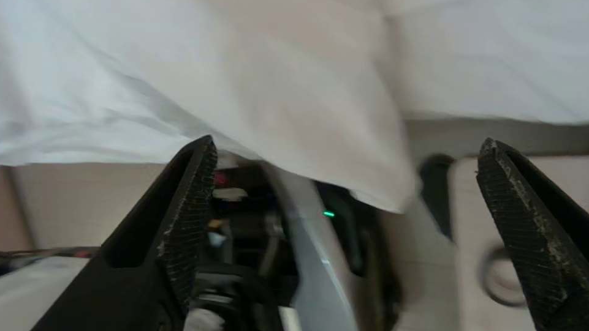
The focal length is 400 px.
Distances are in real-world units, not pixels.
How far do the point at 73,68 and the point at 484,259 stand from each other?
493 mm

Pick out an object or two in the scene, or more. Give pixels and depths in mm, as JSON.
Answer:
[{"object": "duvet", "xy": [292, 67], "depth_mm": 248}]

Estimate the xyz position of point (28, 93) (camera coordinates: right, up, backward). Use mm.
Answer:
(-327, 89, -507)

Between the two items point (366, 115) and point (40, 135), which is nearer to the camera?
point (366, 115)

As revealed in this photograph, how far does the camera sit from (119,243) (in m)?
0.086

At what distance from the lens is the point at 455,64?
290 mm

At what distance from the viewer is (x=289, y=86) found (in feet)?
0.822

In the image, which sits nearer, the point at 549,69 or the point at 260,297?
the point at 549,69

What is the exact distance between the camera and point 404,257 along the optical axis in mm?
1047

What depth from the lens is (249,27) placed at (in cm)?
24.8

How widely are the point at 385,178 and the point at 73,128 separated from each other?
43.9 centimetres

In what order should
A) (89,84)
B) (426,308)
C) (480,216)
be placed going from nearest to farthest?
(480,216)
(89,84)
(426,308)

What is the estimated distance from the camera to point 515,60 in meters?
0.274

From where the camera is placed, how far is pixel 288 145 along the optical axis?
0.856 ft

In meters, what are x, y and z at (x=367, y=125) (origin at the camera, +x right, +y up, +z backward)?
(0.049, 0.027, -0.259)

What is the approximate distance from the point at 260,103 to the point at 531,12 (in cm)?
19.2

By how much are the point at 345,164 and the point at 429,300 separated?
922 mm

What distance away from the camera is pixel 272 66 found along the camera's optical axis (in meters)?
0.249
